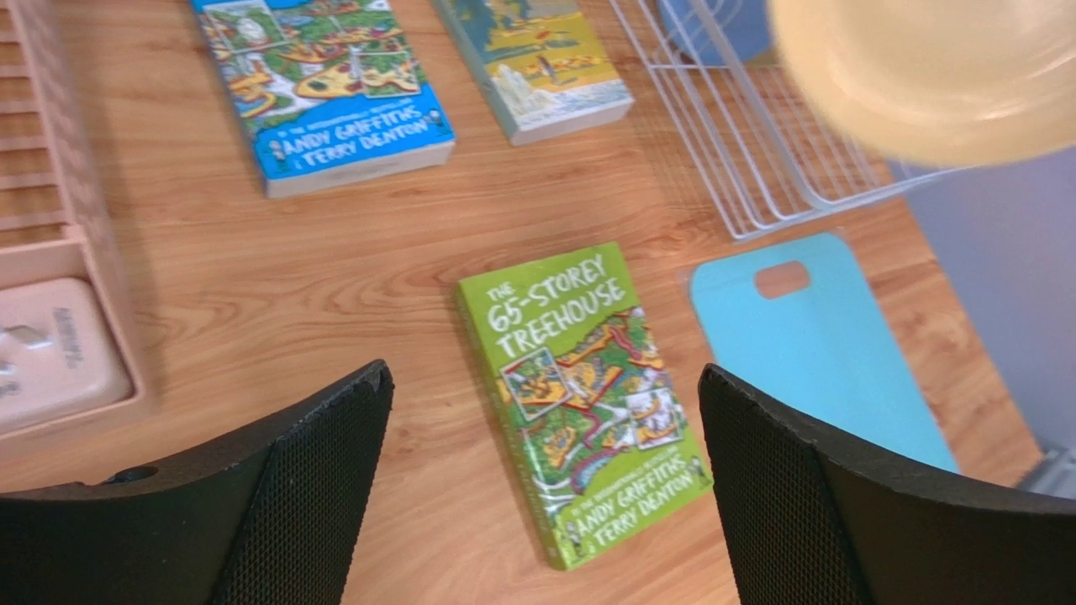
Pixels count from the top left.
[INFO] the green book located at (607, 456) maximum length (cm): 19.6
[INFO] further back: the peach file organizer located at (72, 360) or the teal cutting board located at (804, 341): teal cutting board
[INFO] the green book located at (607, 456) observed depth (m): 0.367
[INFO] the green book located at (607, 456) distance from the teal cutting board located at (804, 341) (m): 0.269
